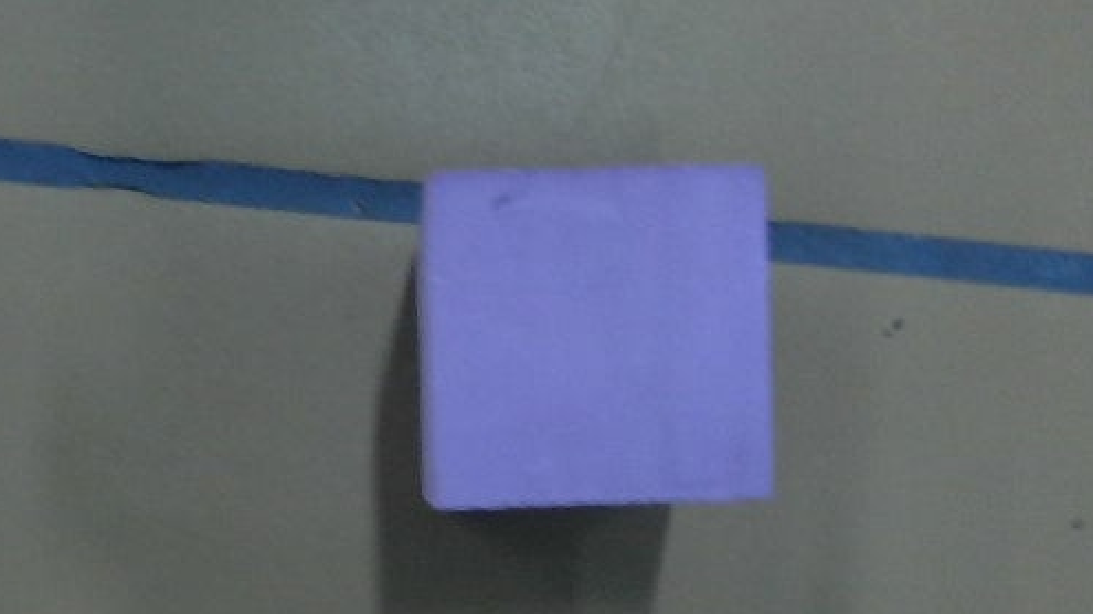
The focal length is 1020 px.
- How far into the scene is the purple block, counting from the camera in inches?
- 7.0 inches
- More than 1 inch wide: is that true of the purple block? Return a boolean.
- true
